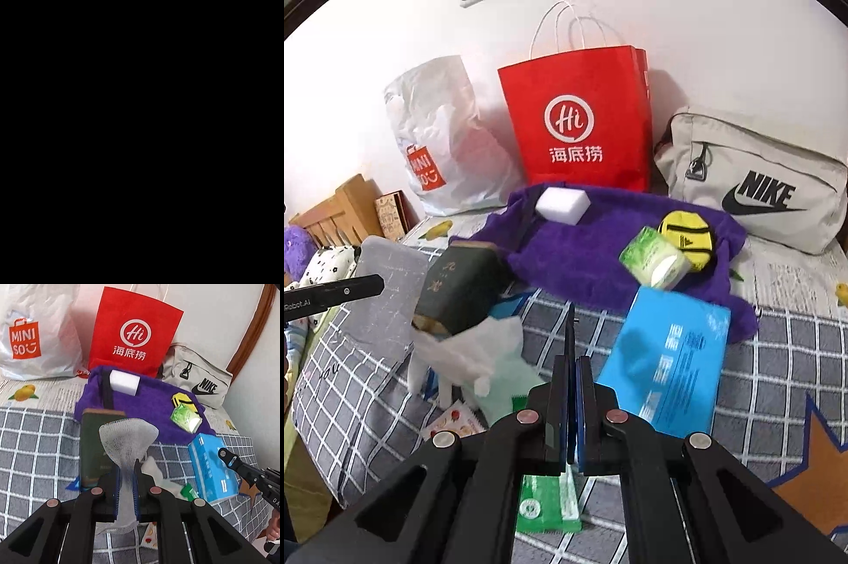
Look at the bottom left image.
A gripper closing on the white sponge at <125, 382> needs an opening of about 3 in.
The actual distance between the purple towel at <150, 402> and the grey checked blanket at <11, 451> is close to 14 in.
